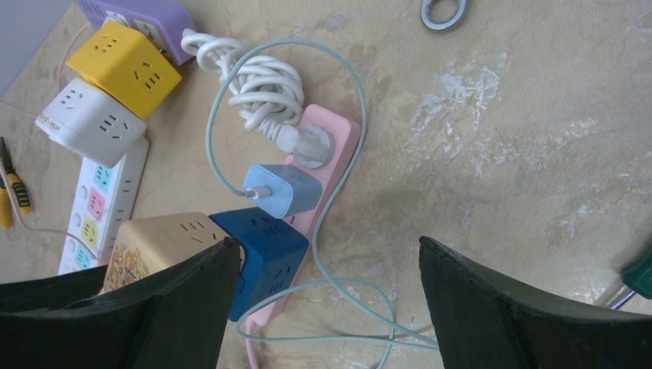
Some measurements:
Of the white strip @ column 100, row 203 and the light blue charger @ column 281, row 191, the one farther from the camera is the white strip.
The real-world distance between the pink socket strip @ column 339, row 147 and the light blue charger @ column 281, row 191 is approximately 5.8 cm.
Along the camera's viewing axis, the white plug @ column 307, row 143 is 23.9 cm out.
The pink socket strip @ column 339, row 147 is at a depth of 25.3 cm.
From where the picture was taken, the surface at column 335, row 72 is about 28.0 cm away.
For the dark blue cube @ column 264, row 249 versus the surface at column 16, row 106, closer to the camera is the dark blue cube @ column 264, row 249.
